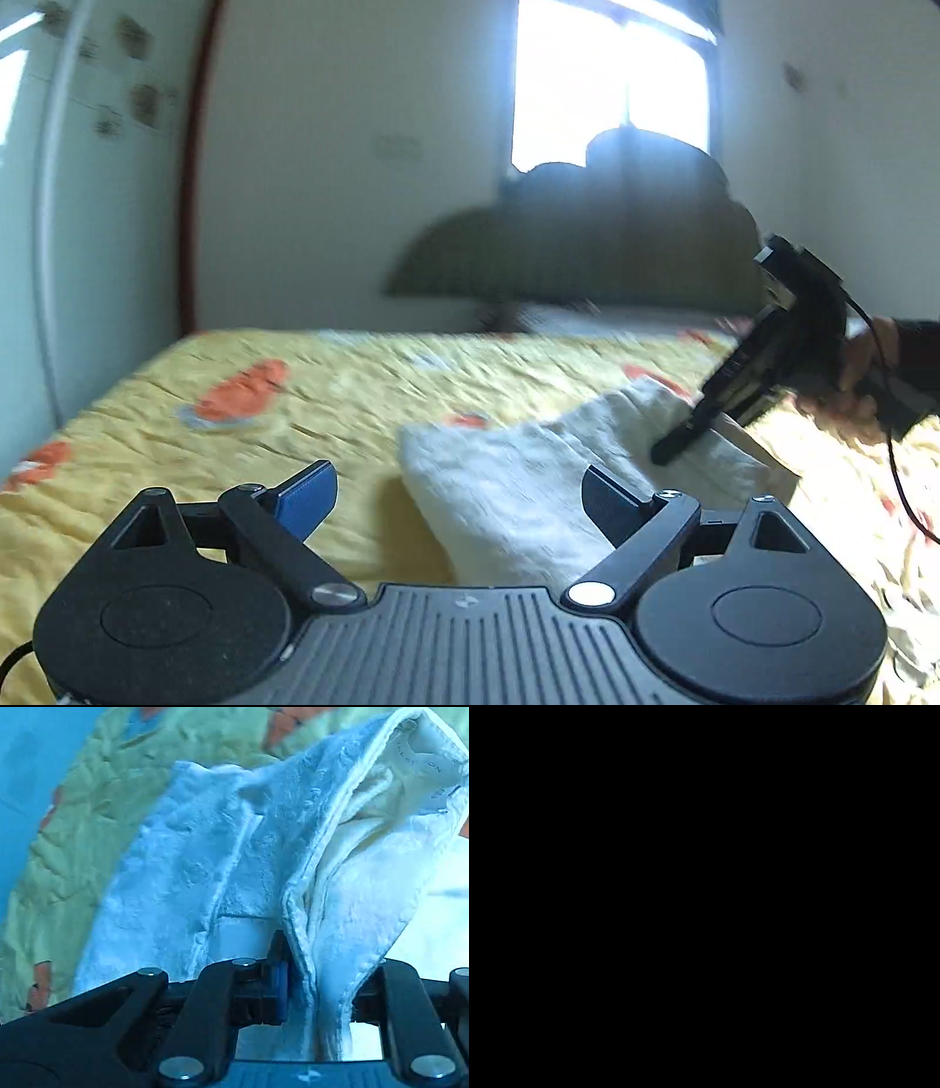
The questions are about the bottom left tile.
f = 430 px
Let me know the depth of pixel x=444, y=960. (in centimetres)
16.5 cm
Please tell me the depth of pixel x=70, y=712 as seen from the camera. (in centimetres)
86.9 cm
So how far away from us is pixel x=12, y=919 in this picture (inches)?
21.1 in
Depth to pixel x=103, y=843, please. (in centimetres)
43.0 cm
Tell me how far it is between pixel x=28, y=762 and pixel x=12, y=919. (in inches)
18.4 in
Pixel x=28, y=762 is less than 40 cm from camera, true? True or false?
false
